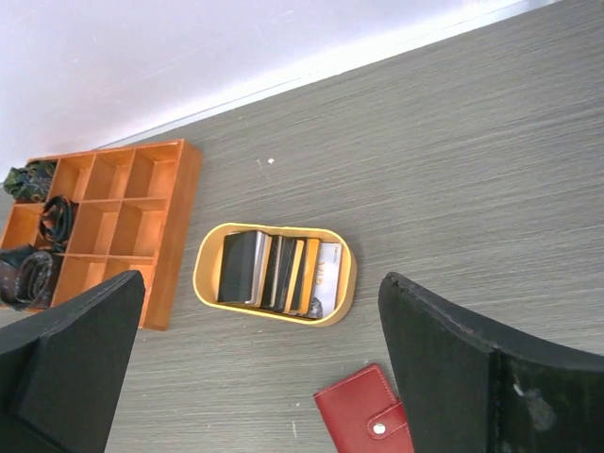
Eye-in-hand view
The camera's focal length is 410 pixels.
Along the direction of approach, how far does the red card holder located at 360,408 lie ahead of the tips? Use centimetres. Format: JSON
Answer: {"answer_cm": 3.8}
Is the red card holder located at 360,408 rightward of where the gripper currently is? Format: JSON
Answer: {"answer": true}
